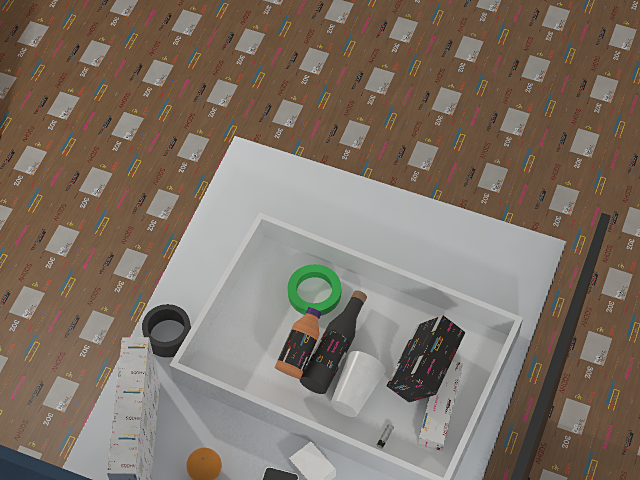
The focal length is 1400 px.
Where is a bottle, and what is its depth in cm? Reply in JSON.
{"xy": [332, 347], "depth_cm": 282.5}
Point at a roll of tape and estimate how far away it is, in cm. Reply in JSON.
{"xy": [313, 273], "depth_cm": 296.4}
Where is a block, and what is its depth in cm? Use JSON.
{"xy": [311, 464], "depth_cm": 272.0}
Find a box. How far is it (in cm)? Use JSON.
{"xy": [134, 412], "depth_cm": 260.8}
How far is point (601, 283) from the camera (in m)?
3.996
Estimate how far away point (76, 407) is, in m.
3.814
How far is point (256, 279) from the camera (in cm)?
297.8
